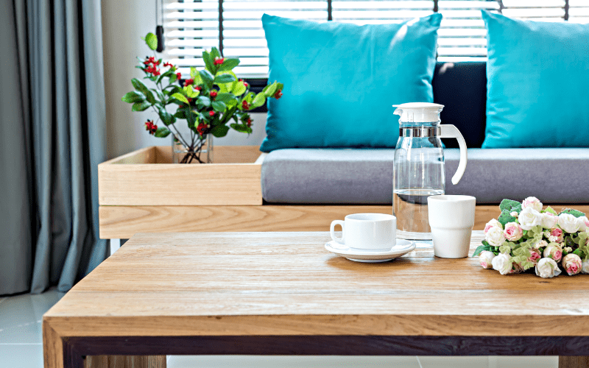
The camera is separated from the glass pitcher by 1.5 m.
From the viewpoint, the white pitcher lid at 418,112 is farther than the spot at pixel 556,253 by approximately 0.2 m.
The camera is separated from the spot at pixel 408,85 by 2.6 m.
